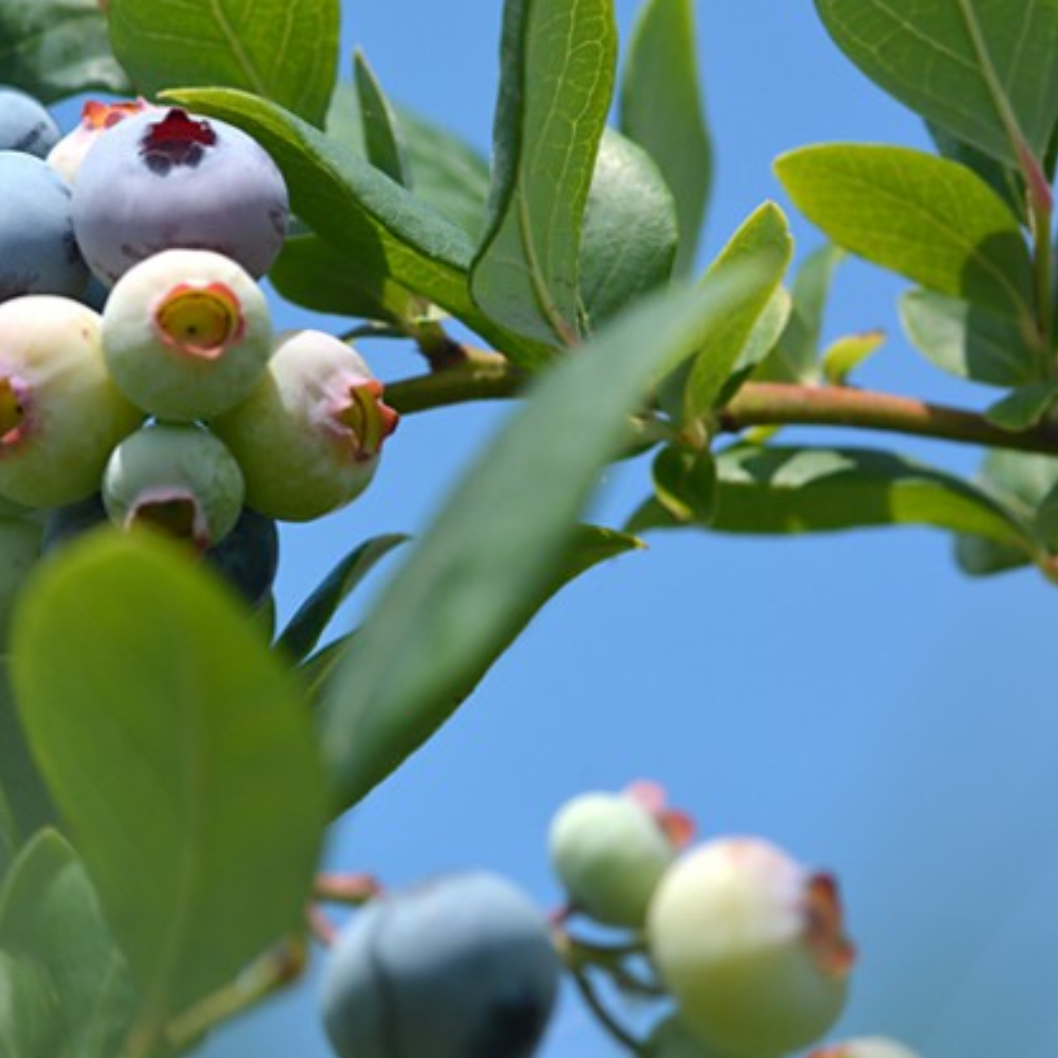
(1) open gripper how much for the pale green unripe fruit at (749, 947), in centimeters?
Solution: 1.2 cm
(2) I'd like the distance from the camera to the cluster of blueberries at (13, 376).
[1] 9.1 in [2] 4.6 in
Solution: 1
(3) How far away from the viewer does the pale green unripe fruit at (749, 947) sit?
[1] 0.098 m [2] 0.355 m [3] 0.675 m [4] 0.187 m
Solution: 4
